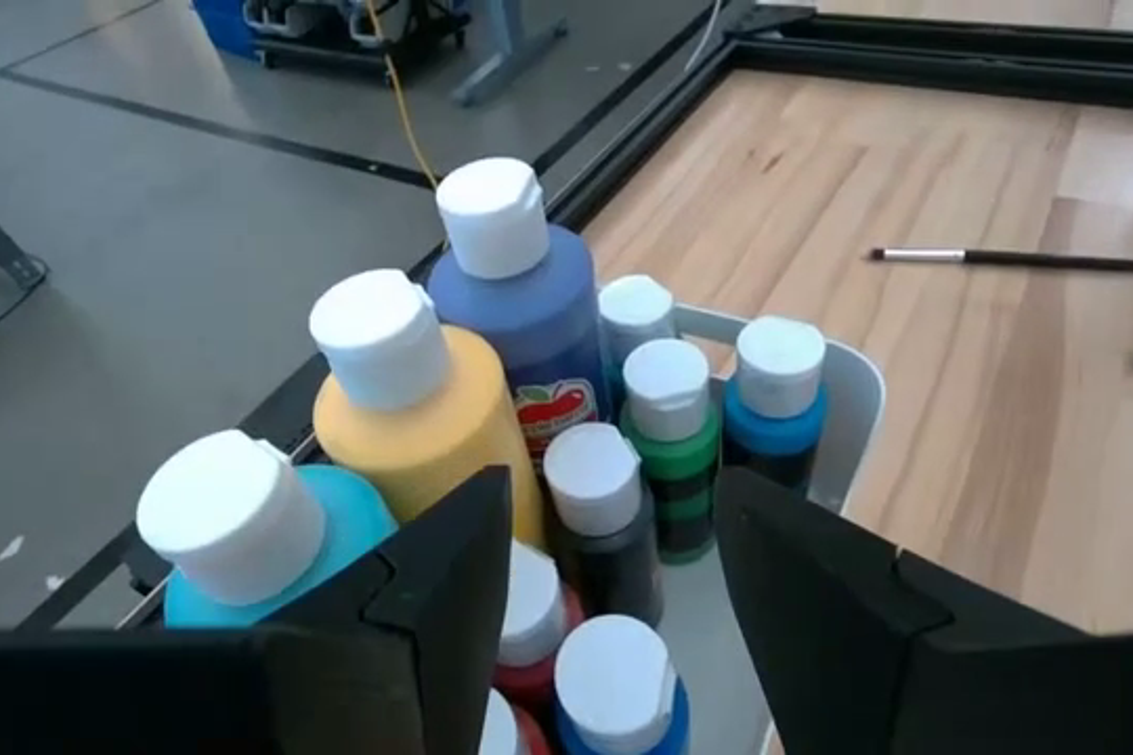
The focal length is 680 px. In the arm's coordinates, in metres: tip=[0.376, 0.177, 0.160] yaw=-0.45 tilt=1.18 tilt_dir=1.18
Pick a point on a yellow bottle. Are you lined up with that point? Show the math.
Yellow bottle: at (416, 426)
Where the gripper would land, going straight down: (641, 669)
Gap right in the image ≈ -0.046 m
Gap up in the image ≈ 0.042 m
Image right, in the arm's axes = (cos(yaw), sin(yaw)) = (cos(-0.45), sin(-0.45)) = (0.900, -0.435)
Image up, in the arm's axes = (-sin(yaw), cos(yaw)) = (0.435, 0.900)
Move = gap right × image right + gap up × image up = -0.046 × (0.900, -0.435) + 0.042 × (0.435, 0.900) = (-0.023, 0.058) m
New position = tip + move = (0.376, 0.177) + (-0.023, 0.058) = (0.353, 0.235) m
Length of the move = √((-0.023)² + 0.058²) = 0.062 m
Lined up (within 0.02 m)? 0.062 ≥ 0.02, so no
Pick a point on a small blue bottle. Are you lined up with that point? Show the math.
Small blue bottle: at (775, 397)
Where the gripper would land, going straight down: (641, 669)
Gap right in the image ≈ 0.048 m
Gap up in the image ≈ 0.084 m
Image right, in the arm's axes = (cos(yaw), sin(yaw)) = (cos(-0.45), sin(-0.45)) = (0.900, -0.435)
Image up, in the arm's axes = (-sin(yaw), cos(yaw)) = (0.435, 0.900)
Move = gap right × image right + gap up × image up = 0.048 × (0.900, -0.435) + 0.084 × (0.435, 0.900) = (0.080, 0.055) m
New position = tip + move = (0.376, 0.177) + (0.080, 0.055) = (0.456, 0.232) m
Length of the move = √(0.080² + 0.055²) = 0.097 m
Lined up (within 0.02 m)? 0.097 ≥ 0.02, so no
